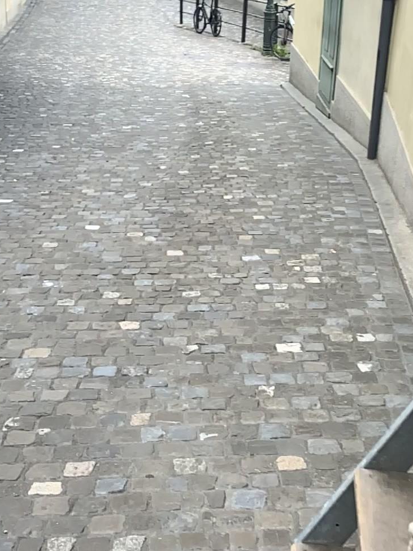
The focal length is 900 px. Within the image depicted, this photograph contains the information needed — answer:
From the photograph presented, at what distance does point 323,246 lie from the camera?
4.87m

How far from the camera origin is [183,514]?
8.17 ft

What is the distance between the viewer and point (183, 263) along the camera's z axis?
4.63m

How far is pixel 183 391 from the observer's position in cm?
326

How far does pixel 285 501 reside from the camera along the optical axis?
100 inches

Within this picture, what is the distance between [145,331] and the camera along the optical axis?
3.81m

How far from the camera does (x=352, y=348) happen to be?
3.62 m

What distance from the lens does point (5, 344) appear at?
370 centimetres

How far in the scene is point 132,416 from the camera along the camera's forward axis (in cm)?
307
